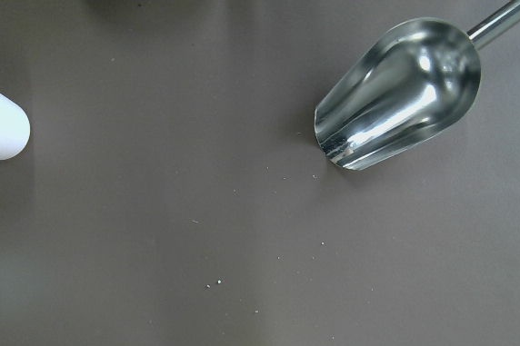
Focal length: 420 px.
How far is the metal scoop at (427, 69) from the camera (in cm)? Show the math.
True size ≈ 9.4 cm
Opposite edges: (388, 31), (468, 109)
Apparent size = √((468 - 388)² + (109 - 31)²) = 112 px
Distance = focal length × true size / apparent size = 420 × 9.4 / 112 = 35.2 cm
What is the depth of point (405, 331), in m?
0.384
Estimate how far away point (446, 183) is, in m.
0.387
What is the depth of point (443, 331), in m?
0.383
